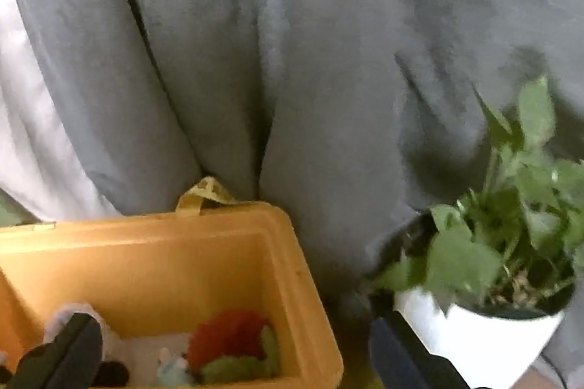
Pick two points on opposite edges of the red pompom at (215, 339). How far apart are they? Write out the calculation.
Physical size ≈ 6.1 cm
Edge pixels: (188, 346), (261, 330)
Size in pixels = √((261 − 188)² + (346 − 330)²) = 75 px
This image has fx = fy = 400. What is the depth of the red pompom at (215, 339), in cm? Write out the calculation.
Depth = focal length × physical size / size in pixels = 400 × 6.1 / 75 = 32.5 cm
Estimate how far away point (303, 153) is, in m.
0.304
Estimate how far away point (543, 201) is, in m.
0.173
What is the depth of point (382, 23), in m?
0.241
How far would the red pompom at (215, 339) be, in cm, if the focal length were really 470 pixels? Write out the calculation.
Depth = focal length × physical size / size in pixels = 470 × 6.1 / 75 = 38.2 cm
